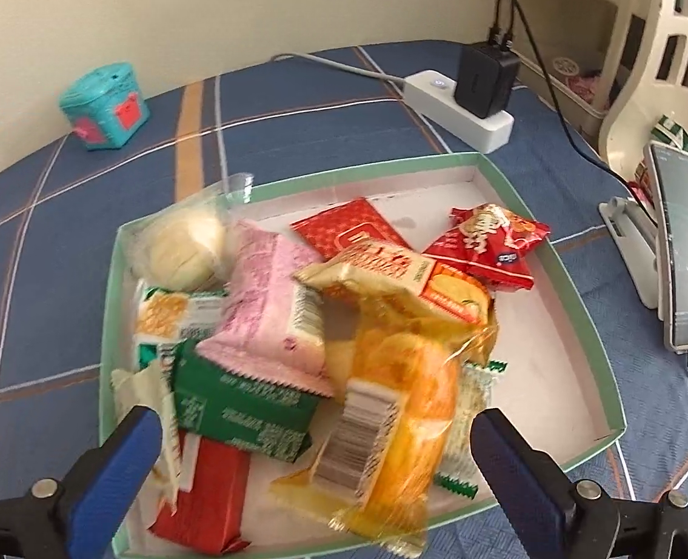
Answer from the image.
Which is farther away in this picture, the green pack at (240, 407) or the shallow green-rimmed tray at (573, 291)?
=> The shallow green-rimmed tray
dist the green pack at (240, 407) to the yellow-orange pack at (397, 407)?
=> 0.077 m
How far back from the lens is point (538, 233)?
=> 0.226 m
